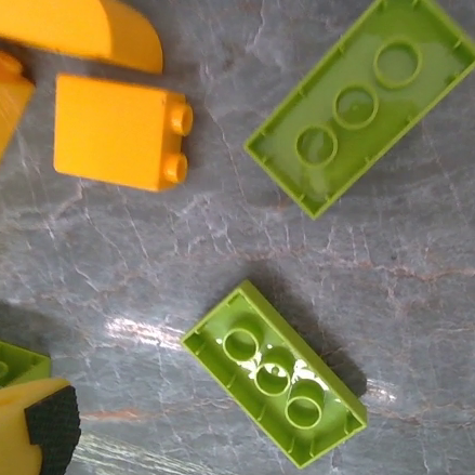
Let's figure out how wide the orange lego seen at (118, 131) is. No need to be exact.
4 cm

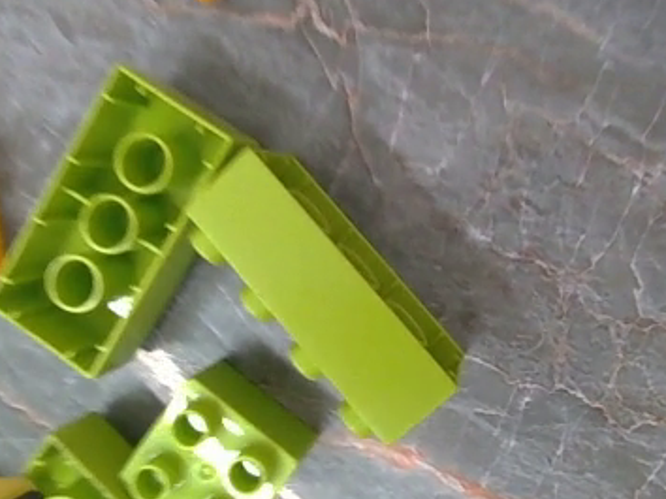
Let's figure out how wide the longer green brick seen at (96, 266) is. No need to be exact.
4 cm

